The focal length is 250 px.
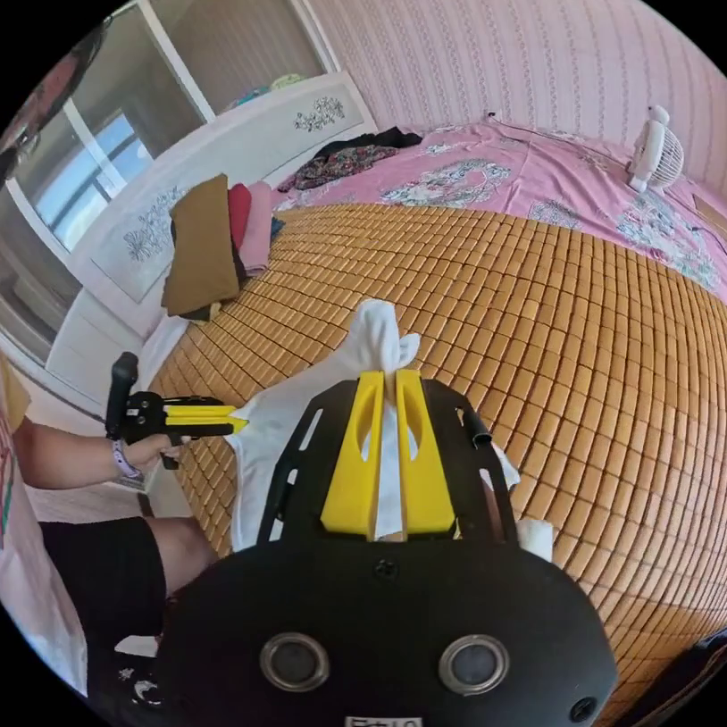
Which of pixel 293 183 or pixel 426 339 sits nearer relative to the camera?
pixel 426 339

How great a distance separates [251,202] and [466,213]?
62.2cm

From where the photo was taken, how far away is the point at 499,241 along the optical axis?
0.420m

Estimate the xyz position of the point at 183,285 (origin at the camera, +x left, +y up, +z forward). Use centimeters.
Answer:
(49.9, 21.5, 58.1)

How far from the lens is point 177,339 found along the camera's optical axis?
0.728 meters

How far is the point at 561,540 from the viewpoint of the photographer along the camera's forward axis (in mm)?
175

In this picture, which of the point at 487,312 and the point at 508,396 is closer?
the point at 508,396

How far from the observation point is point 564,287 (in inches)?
12.63

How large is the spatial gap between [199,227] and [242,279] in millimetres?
198

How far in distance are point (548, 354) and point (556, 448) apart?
130 mm

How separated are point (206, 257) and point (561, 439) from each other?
831 mm

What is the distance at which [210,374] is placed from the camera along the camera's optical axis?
54.3 cm

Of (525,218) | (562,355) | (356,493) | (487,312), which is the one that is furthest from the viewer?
(525,218)

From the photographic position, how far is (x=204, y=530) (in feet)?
1.176

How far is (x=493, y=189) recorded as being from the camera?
530 millimetres

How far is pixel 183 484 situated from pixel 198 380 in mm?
251

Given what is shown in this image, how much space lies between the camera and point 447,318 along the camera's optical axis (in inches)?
14.81

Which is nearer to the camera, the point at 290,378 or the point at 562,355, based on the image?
the point at 562,355

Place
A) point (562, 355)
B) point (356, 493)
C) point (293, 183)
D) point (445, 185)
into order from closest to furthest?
point (356, 493) < point (562, 355) < point (445, 185) < point (293, 183)

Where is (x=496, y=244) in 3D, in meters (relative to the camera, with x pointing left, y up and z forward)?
(-0.255, 0.238, 0.419)

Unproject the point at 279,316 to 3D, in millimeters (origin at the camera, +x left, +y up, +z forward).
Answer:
(188, 103, 538)

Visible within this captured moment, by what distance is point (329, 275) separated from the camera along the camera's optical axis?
1.790 feet

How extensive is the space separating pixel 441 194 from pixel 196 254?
0.693 metres
